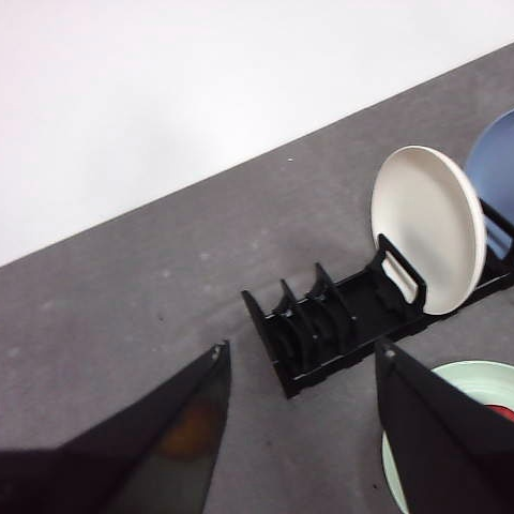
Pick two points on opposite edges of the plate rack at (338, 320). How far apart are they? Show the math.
Actual span ≈ 13.0 cm
Edges: (381, 235), (427, 327)
Span in the image = √((427 - 381)² + (327 - 235)²) = 103 px
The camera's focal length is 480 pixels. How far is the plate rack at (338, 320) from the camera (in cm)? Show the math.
Depth = focal length · actual span / span in the image = 480 · 13.0 / 103 = 60.6 cm
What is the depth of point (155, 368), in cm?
64.3
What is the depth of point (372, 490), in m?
0.49
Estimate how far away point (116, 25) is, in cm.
69.7
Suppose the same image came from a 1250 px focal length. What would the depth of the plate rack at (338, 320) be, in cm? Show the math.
Depth = focal length · actual span / span in the image = 1250 · 13.0 / 103 = 157.8 cm
